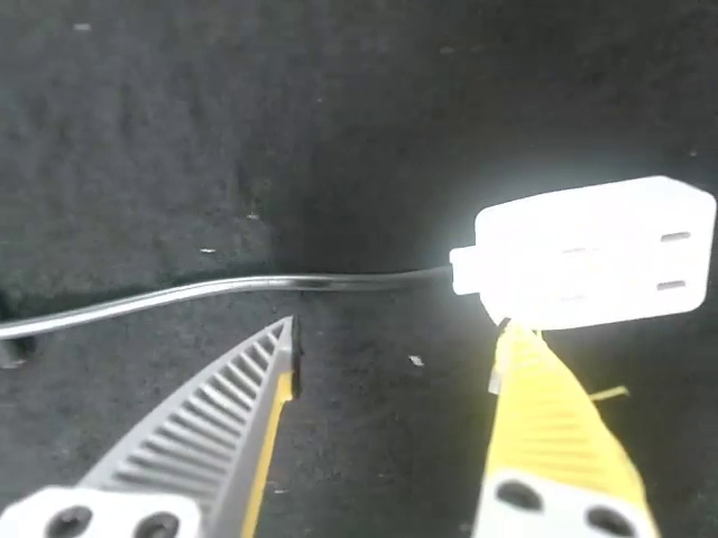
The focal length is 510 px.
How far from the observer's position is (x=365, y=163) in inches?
5.15

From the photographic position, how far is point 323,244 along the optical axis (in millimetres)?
136

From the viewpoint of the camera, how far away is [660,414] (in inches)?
5.87

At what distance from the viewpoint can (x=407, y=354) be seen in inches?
5.66

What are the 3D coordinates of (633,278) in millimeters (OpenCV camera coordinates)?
(65, 4, 117)

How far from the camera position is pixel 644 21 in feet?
0.41

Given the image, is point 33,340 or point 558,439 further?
point 33,340

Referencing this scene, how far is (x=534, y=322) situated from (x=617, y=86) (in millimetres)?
62

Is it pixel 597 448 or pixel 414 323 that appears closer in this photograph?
pixel 597 448

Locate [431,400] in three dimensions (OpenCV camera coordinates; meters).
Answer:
(0.025, 0.040, 0.147)

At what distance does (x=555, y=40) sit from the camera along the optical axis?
0.408ft

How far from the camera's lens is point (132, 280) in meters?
0.14

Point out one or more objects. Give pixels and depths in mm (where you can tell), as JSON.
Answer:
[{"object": "socket", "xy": [595, 270], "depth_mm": 117}, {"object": "cord", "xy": [226, 289]}]

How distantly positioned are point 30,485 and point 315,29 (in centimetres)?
15.3

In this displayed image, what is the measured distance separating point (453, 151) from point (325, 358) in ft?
0.22

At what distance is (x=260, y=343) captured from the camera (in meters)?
0.12

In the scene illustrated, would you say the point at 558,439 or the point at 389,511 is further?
the point at 389,511

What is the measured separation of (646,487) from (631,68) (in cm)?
12.1
